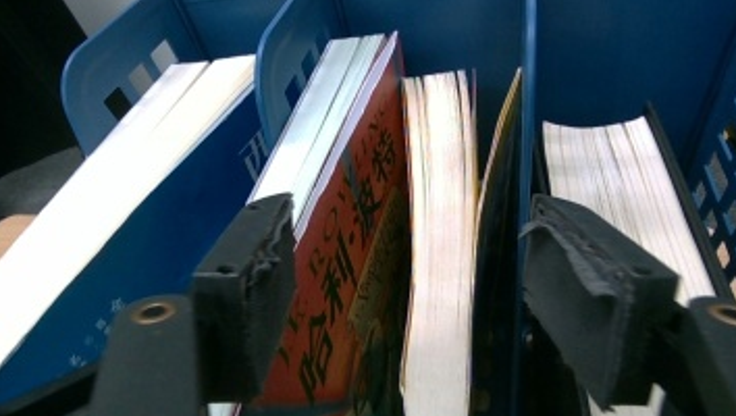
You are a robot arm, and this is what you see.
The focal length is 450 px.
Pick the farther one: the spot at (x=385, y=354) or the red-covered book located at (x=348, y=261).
The spot at (x=385, y=354).
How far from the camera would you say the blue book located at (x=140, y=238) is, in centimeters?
15.1 centimeters.
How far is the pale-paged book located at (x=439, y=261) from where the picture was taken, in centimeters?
13.4 centimeters.
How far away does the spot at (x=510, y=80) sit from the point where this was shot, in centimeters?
21.1 centimeters.
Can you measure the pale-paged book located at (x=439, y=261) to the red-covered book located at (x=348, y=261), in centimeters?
3.7 centimeters.
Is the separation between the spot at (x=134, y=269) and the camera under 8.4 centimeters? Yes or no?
No.
